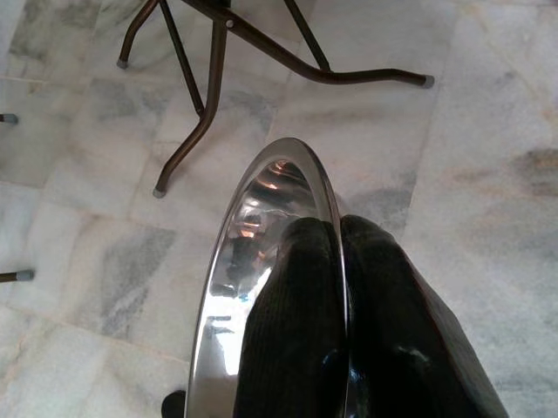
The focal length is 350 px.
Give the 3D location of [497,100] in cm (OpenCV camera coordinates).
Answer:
(42.5, -21.6, 69.0)

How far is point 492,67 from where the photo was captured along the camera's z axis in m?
0.710

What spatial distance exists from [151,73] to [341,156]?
1.811 ft

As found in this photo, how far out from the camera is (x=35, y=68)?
1011mm

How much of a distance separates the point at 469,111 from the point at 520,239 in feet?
0.867

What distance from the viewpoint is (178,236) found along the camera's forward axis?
2.548ft

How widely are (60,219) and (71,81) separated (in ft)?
1.294

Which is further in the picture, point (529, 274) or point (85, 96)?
point (85, 96)

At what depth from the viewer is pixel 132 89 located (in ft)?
2.973

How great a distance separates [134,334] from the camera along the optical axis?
2.445 ft

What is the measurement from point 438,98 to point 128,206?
72.7 cm

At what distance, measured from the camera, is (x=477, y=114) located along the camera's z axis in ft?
2.267

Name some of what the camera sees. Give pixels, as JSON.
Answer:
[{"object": "steel bowl", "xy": [260, 284]}]

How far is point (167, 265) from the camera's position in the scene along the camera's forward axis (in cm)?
76.6

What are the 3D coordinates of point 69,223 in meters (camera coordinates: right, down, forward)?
(-0.523, 0.034, 0.856)

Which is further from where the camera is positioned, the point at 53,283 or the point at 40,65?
the point at 40,65

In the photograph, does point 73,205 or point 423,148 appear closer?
point 423,148

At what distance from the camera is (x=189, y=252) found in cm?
76.1
